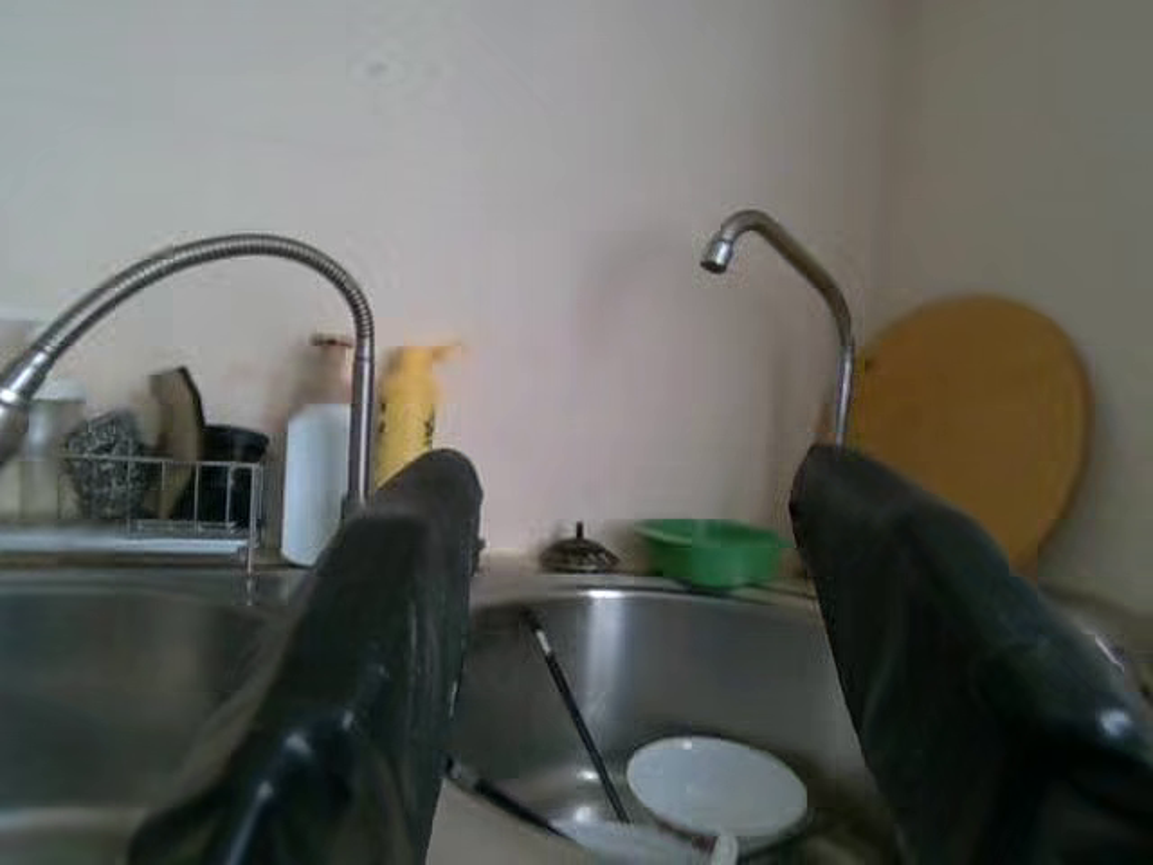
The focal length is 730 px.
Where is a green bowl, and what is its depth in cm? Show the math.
Pixel: (707, 546)
Edge pixels: (647, 555), (782, 555)
Size in the image = 782 - 647 = 135 px
True size ≈ 12.3 cm
Depth = focal length * true size / size in the image = 730 * 12.3 / 135 = 66.5 cm
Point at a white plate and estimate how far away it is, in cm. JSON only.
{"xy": [716, 788], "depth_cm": 54.7}
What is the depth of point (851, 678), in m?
0.080
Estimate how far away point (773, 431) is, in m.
0.799
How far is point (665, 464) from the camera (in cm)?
76.2
